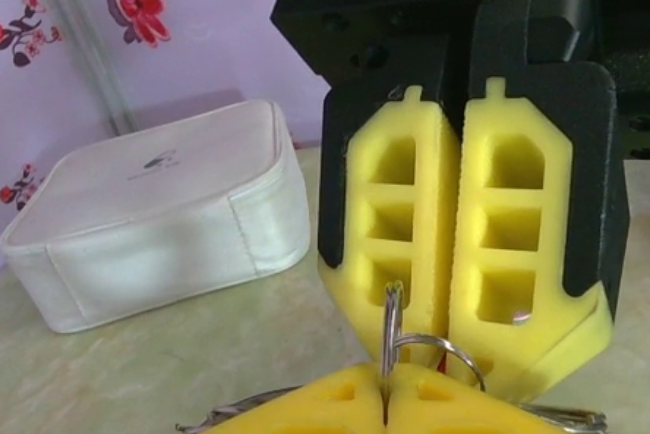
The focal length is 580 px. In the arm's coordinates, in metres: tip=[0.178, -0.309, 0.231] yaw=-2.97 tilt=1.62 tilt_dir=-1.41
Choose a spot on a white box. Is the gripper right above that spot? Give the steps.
White box: at (150, 219)
Where the gripper would land: below the picture
Error right in the picture ~ -0.232 m
Error up in the picture ~ 0.332 m
Picture right, in the arm's axes = (cos(yaw), sin(yaw)) = (cos(-2.97), sin(-2.97)) = (-0.985, -0.171)
Picture up, in the arm's axes = (-sin(yaw), cos(yaw)) = (0.171, -0.985)
Move = error right * picture right + error up * picture up = -0.232 * (-0.985, -0.171) + 0.332 * (0.171, -0.985) = (0.285, -0.287) m
Goal = tip + move = (0.178, -0.309) + (0.285, -0.287) = (0.463, -0.596) m
Length of the move = sqrt(0.285**2 + (-0.287)**2) = 0.404 m
Lined up (within 0.02 m)? 0.404 >= 0.02, so no
